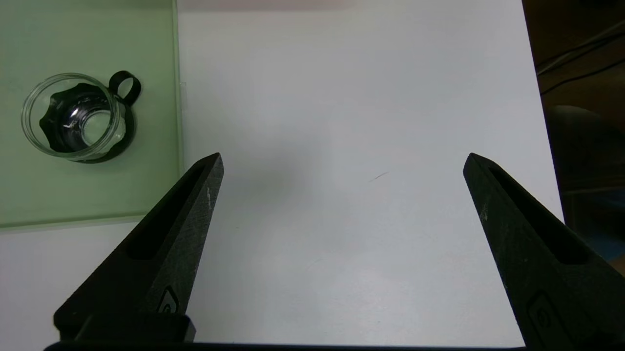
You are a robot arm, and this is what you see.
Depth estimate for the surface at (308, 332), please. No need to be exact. Approximately 0.31 metres.
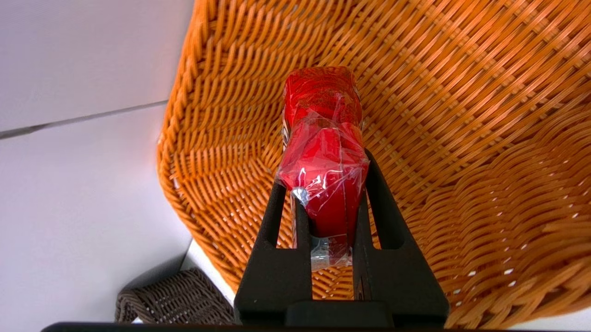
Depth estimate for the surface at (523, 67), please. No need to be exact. Approximately 0.14 metres.
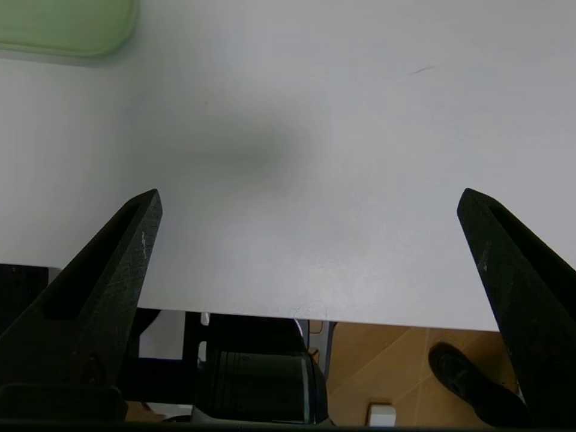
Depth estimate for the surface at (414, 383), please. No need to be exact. Approximately 1.14 metres.
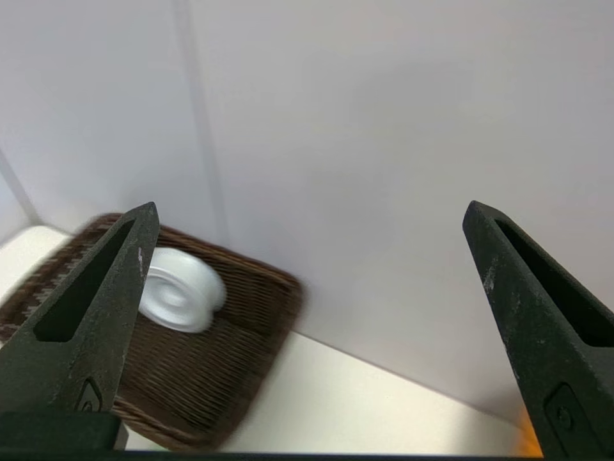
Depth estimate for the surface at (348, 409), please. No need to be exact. Approximately 0.45 metres.
